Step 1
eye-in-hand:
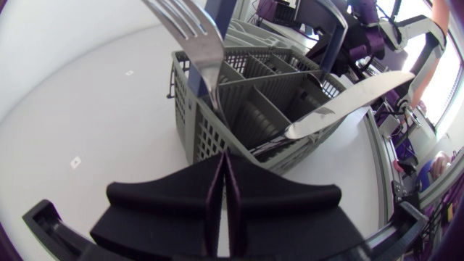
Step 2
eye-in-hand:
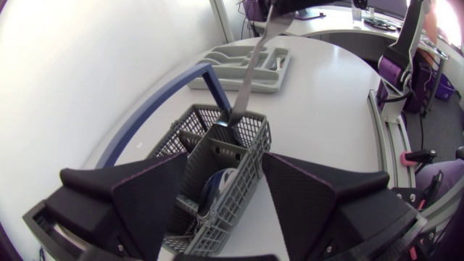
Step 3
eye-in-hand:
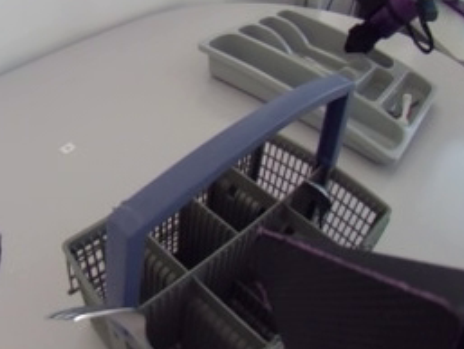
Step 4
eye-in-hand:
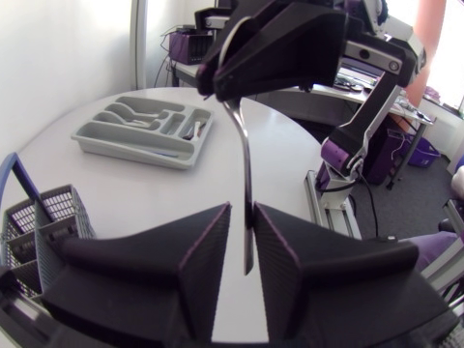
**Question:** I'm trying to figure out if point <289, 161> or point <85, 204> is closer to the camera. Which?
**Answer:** point <85, 204>

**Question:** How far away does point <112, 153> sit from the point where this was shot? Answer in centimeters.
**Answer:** about 49.3 cm

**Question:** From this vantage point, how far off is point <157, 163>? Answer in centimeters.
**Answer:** about 49.3 cm

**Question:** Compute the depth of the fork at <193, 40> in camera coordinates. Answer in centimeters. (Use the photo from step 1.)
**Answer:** about 8.8 cm

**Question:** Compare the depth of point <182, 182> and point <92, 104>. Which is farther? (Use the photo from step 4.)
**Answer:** point <92, 104>

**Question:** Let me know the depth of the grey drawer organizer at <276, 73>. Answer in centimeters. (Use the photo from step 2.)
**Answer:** about 46.9 cm

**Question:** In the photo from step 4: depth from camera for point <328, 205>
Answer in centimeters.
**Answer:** about 40.2 cm

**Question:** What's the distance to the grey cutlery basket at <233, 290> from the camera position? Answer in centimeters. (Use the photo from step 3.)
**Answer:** about 33.6 cm

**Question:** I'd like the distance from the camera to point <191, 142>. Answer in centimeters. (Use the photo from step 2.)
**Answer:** about 28.0 cm

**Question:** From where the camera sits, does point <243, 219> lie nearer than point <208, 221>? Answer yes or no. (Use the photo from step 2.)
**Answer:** no

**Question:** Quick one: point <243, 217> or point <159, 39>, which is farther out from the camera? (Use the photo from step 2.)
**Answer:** point <159, 39>

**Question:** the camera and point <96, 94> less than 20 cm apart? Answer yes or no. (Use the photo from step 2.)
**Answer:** no

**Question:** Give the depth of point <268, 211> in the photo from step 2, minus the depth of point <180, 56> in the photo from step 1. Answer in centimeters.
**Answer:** 6.1 cm

